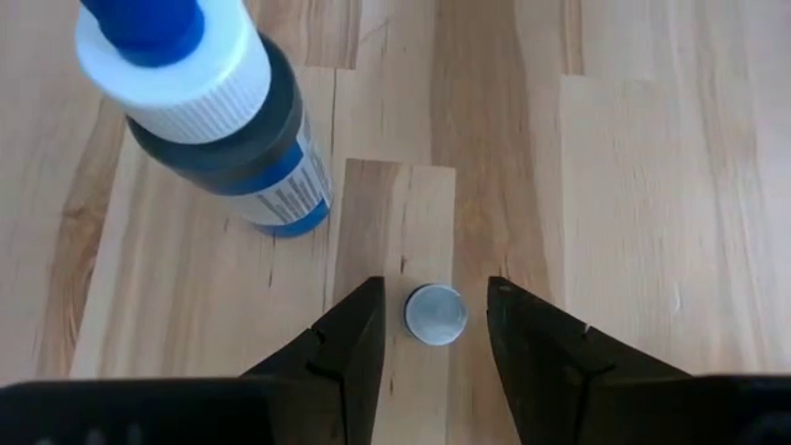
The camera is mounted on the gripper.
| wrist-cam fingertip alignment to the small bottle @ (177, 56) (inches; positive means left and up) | [1.7, 2.3] |
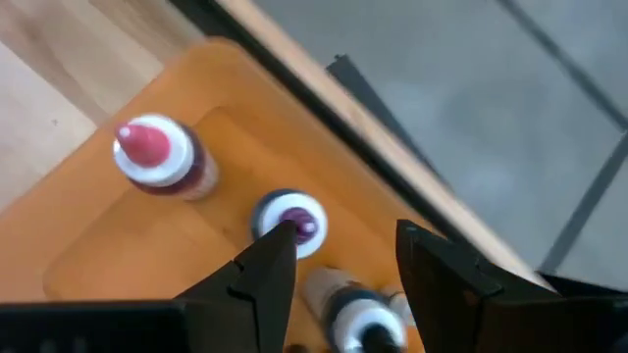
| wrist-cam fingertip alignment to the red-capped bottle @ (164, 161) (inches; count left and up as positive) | [2.7, 0.7] |
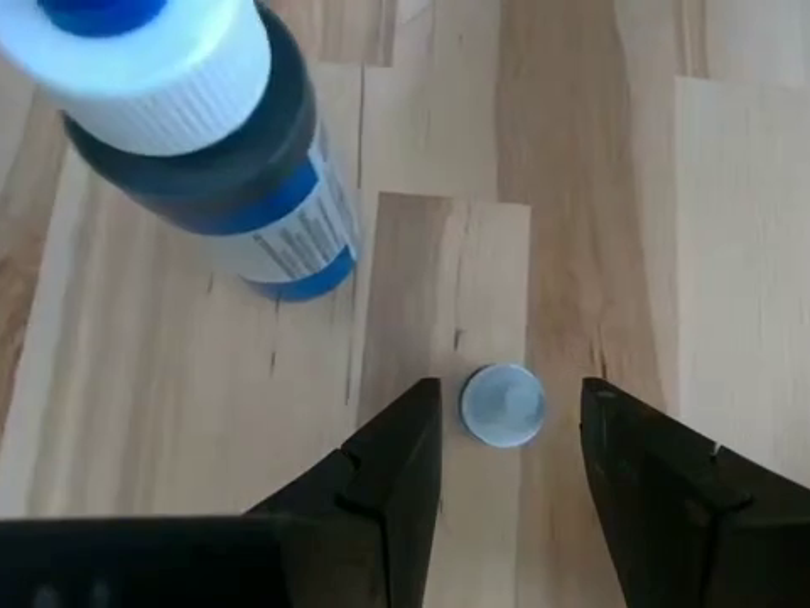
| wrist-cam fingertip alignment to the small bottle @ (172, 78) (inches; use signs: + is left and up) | [1.6, 2.3] |
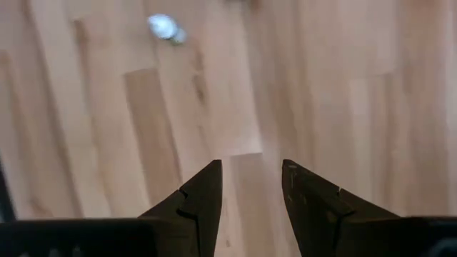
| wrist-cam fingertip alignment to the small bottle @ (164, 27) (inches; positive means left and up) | [2.6, 2.6] |
